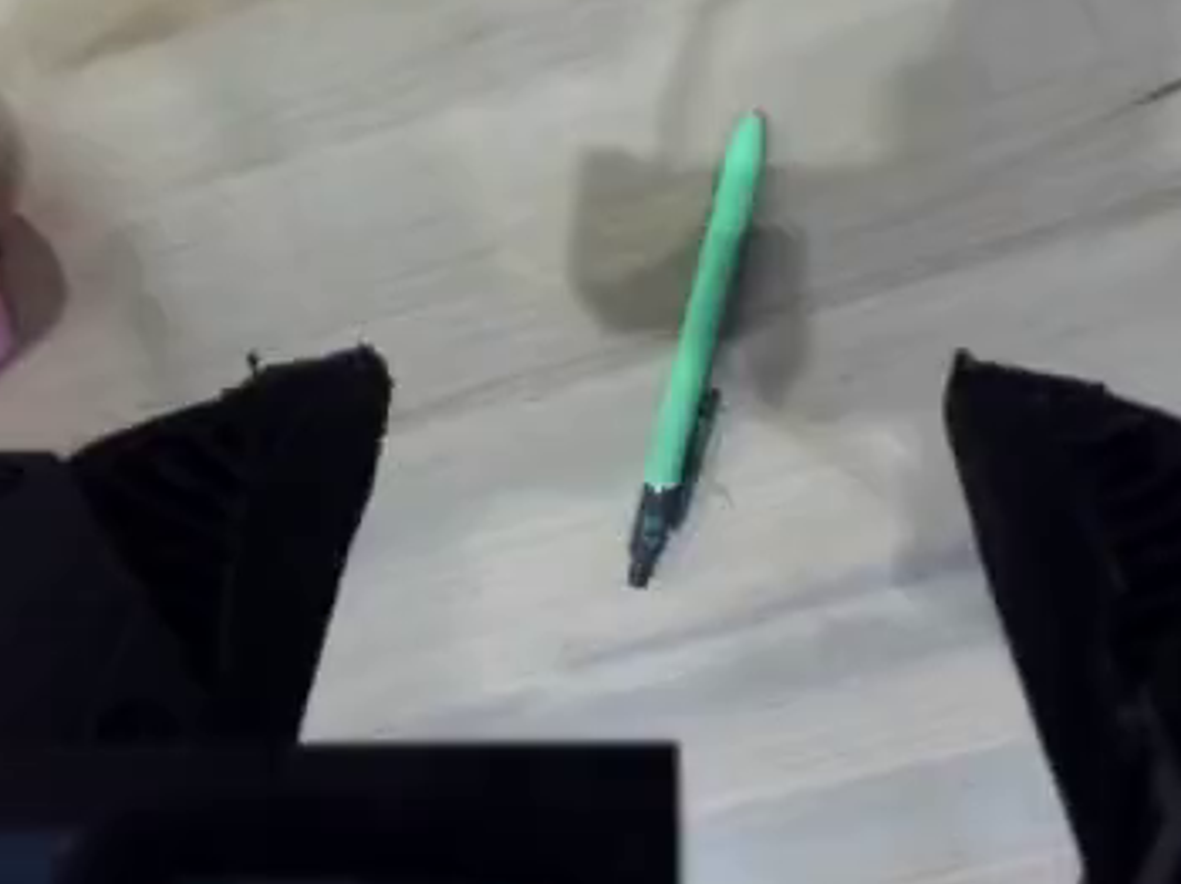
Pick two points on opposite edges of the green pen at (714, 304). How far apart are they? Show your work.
Actual size ≈ 14.7 cm
Opposite edges: (643, 584), (762, 117)
Apparent size = sqrt((762 - 643)^2 + (584 - 117)^2) = 482 px
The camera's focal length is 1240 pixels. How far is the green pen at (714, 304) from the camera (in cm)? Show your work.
Distance = focal length * actual size / apparent size = 1240 * 14.7 / 482 = 37.8 cm
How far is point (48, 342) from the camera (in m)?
0.398
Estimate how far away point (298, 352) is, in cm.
38.7
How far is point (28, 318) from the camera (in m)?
0.398
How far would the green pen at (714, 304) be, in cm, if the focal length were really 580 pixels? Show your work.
Distance = focal length * actual size / apparent size = 580 * 14.7 / 482 = 17.7 cm
